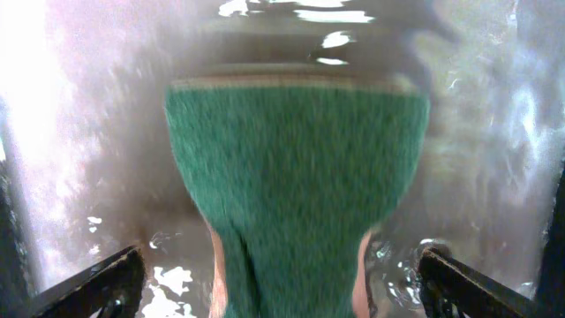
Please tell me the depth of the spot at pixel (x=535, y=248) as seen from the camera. Approximately 91 mm.
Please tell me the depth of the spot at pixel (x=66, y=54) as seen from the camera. Approximately 82 mm.
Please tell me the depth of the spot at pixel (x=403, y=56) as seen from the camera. Approximately 78 mm.
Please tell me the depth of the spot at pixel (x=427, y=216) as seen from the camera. Approximately 90 mm.
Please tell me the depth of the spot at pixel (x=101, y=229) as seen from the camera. Approximately 96 mm.
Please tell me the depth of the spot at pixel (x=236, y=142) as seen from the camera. Approximately 64 mm.
